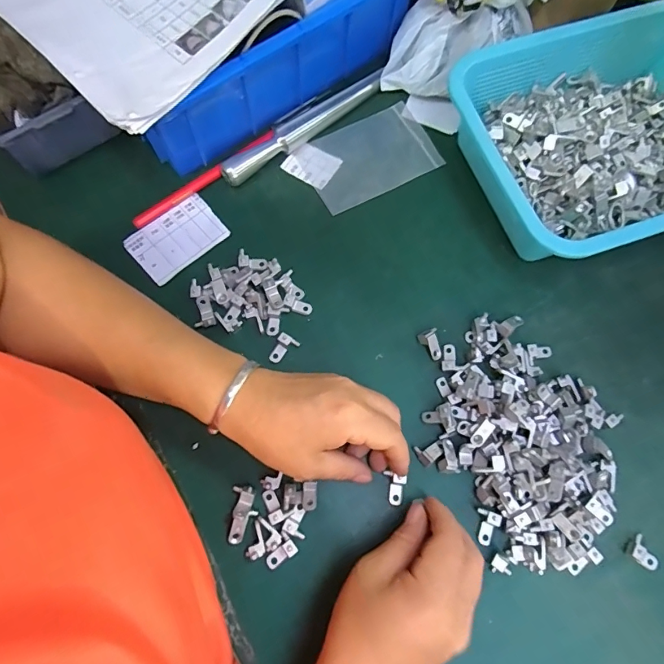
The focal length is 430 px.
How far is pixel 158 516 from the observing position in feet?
0.761

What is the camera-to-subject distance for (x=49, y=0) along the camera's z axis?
1.106 feet

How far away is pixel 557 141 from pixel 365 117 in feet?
0.594

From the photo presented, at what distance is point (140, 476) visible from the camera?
0.232 meters

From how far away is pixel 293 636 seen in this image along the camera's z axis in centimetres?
29.2

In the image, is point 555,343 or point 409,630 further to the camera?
point 555,343

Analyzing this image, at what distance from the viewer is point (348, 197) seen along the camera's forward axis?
392 millimetres

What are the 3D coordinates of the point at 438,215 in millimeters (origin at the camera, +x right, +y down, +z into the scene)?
(97, -105, 391)

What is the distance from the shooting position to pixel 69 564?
0.173m

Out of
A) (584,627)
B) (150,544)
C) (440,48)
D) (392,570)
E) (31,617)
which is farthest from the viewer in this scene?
(440,48)

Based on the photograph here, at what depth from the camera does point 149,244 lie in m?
0.376

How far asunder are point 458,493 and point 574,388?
0.411 ft

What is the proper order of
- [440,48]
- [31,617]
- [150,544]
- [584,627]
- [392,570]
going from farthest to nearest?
[440,48] → [584,627] → [392,570] → [150,544] → [31,617]

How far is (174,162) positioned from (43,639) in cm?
36.1

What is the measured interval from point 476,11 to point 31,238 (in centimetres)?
39.4

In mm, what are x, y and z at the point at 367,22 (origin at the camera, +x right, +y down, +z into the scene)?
(32, -276, 384)

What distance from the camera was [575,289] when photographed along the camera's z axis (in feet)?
1.236

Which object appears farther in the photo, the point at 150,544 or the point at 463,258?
the point at 463,258

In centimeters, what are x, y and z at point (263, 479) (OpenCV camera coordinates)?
(-5.0, 10.7, 31.3)

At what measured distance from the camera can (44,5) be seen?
336 millimetres

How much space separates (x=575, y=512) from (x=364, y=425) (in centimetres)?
17.5

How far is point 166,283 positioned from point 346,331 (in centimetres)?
15.7

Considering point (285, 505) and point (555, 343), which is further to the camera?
point (555, 343)
